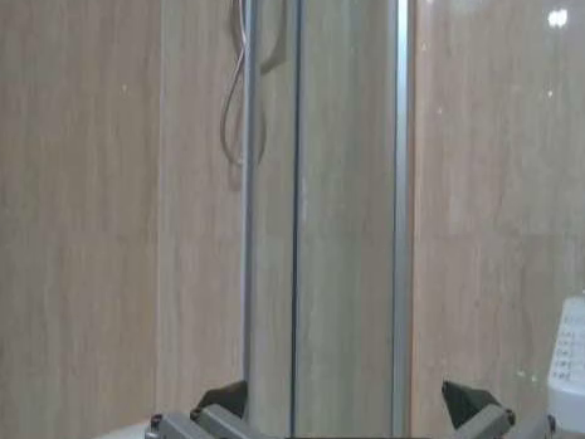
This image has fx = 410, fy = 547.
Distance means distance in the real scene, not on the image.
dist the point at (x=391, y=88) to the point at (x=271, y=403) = 571 mm
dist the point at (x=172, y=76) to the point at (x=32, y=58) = 368 mm
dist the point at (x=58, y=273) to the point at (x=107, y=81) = 423 mm
